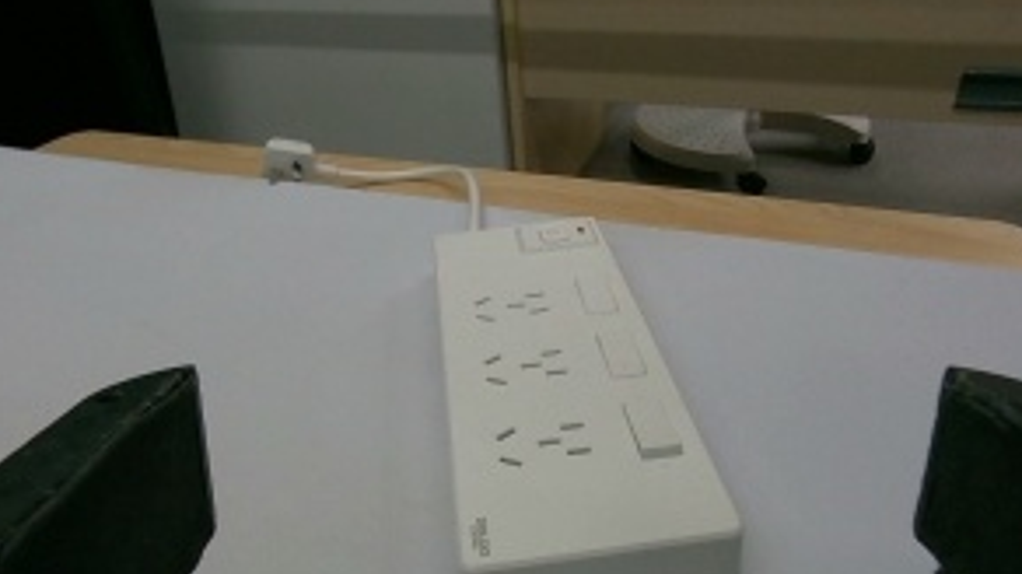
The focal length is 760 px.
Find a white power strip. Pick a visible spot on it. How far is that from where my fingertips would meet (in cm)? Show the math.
Where the fingertips would meet: pixel (552, 387), depth ≈ 11.2 cm
White power strip: pixel (600, 523), depth ≈ 23.2 cm
Ahead = object depth - fingertip depth = 23.2 - 11.2 = 12.0 cm
Right of the fingertips ≈ 2.4 cm
Down from the fingertips ≈ 4.9 cm
Total distance = √(ahead² + right² + down²) = √(12.0² + 2.4² + 4.9²) = 13.2 cm
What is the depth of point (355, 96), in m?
1.669
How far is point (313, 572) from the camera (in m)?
0.254
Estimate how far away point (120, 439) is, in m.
0.074
